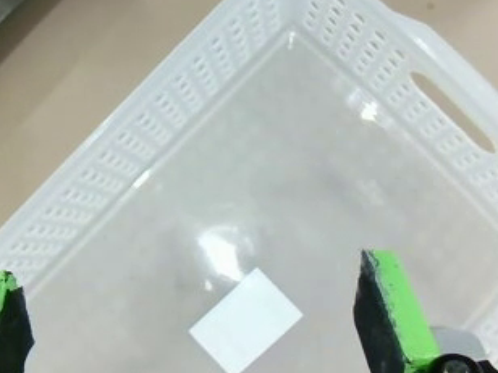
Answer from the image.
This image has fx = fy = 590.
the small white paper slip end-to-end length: 5.2cm
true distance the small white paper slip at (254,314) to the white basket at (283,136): 9.6cm
